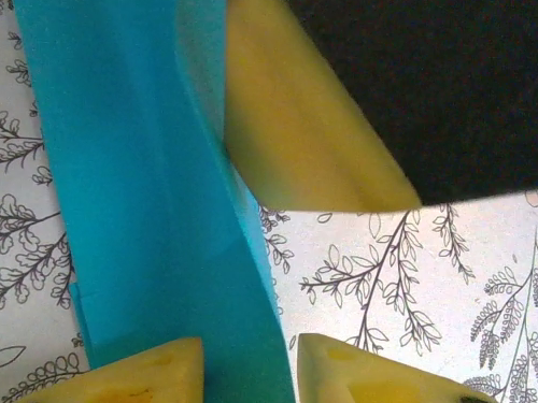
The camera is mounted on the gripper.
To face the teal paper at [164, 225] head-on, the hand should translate two centimetres to the left and two centimetres up.
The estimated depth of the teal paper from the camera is ten centimetres.
